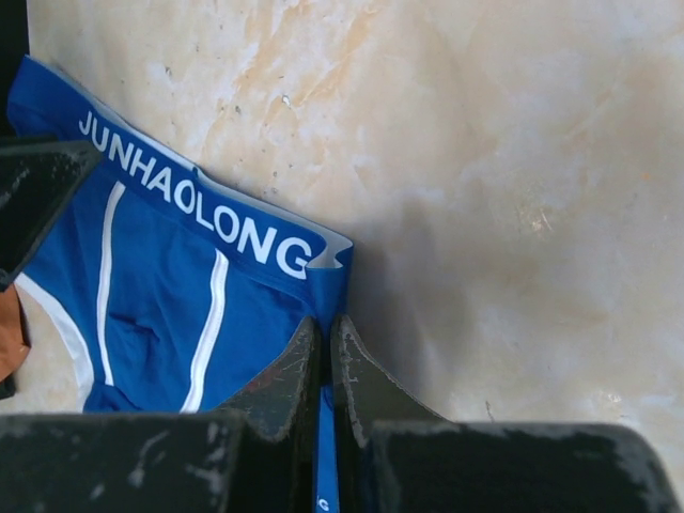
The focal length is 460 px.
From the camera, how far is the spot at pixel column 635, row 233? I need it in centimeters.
13.3 centimeters

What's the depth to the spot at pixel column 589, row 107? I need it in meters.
0.135 meters

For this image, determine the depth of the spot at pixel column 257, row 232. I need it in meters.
0.203 meters

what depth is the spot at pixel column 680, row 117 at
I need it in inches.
4.9 inches

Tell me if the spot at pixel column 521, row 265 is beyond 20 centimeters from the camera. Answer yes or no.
no

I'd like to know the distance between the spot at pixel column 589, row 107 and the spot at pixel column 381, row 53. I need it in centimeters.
7.5 centimeters

